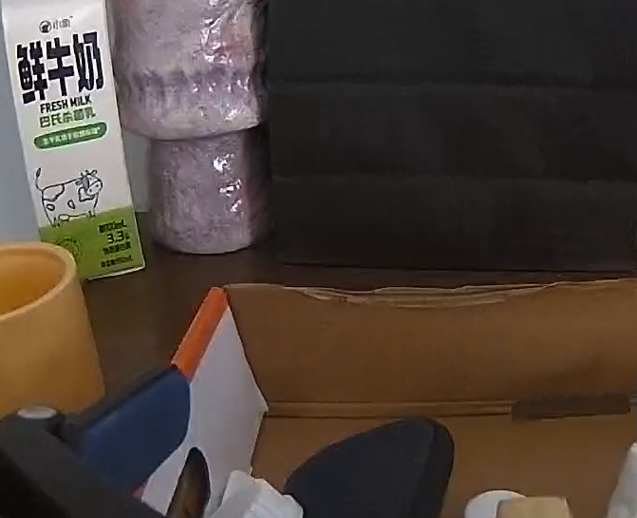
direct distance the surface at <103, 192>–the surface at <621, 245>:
0.362 m
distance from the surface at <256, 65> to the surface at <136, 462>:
0.406 m
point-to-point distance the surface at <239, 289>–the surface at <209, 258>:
0.220 m
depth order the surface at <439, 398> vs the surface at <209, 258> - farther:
the surface at <209, 258>
